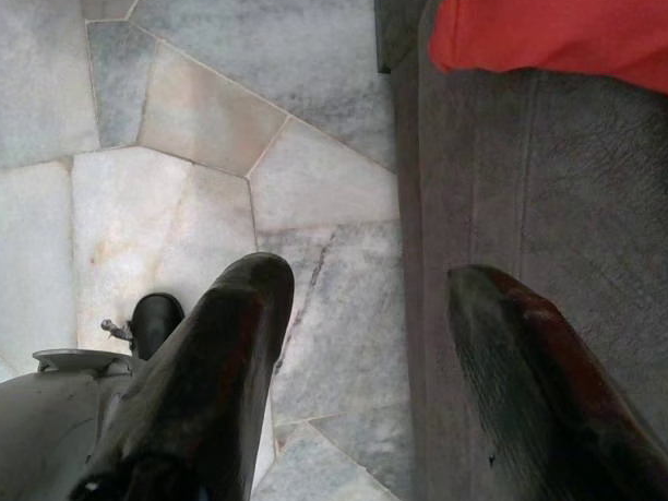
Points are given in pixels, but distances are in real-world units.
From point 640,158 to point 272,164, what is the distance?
495 mm

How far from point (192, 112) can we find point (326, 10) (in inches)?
10.15

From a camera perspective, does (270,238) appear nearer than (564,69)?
No

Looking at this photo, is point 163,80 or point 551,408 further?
point 163,80

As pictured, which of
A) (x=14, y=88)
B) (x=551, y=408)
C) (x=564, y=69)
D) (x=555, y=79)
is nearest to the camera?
(x=551, y=408)

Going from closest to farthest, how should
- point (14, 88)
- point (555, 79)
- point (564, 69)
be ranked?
point (564, 69) < point (555, 79) < point (14, 88)

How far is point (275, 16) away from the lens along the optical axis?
65.8 centimetres

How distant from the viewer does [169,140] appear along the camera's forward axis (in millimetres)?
633

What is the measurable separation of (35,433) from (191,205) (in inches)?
18.41

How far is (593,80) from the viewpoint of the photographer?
0.256 metres

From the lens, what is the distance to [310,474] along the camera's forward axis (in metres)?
0.689

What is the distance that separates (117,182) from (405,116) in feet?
1.343

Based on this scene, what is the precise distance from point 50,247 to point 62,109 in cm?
19.3

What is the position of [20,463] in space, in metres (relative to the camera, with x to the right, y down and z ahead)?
(-0.129, 0.087, 0.182)

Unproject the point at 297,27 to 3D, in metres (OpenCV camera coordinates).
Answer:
(-0.055, -0.336, 0.664)

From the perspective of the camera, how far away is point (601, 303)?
0.885 feet

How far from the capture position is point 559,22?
0.632 ft

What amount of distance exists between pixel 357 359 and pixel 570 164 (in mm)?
499

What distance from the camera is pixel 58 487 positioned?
0.196 meters

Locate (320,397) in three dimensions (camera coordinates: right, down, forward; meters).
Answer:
(-0.021, 0.230, 0.689)

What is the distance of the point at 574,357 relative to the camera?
0.212 ft

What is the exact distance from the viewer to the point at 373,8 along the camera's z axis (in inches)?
26.76

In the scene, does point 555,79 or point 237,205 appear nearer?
point 555,79
